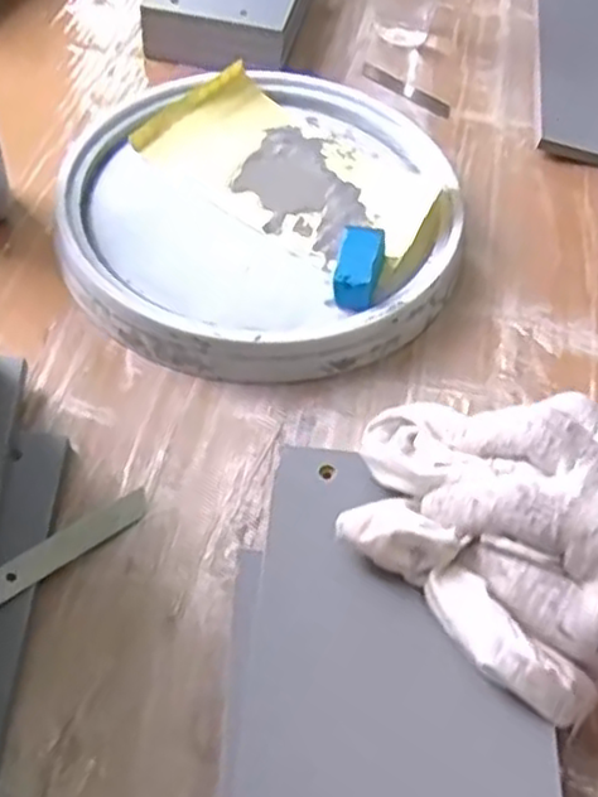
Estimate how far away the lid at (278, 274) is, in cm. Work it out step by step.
Edge pixels: (55, 227), (463, 227)
Real size ≈ 30.2 cm
Size in the image = 463 - 55 = 408 px
Focal length ≈ 840 px
Depth = focal length × real size / size in the image = 840 × 30.2 / 408 = 62.2 cm
